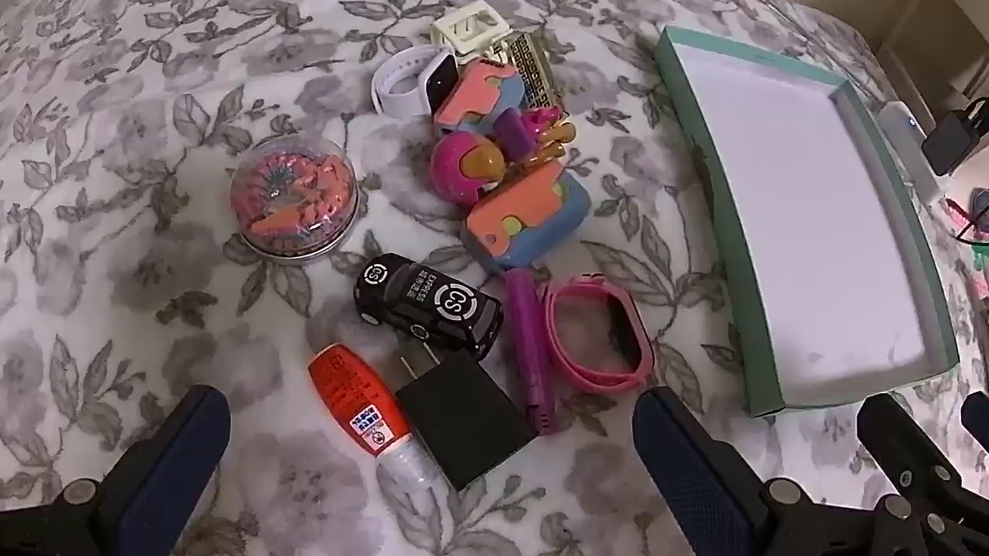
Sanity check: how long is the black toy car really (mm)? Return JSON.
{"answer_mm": 72}
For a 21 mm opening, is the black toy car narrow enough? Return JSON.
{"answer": false}
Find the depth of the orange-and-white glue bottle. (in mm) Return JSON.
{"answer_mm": 202}
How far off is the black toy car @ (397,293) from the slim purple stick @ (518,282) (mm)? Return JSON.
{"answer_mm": 58}
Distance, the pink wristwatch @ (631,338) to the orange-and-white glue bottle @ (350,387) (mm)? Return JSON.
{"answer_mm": 137}
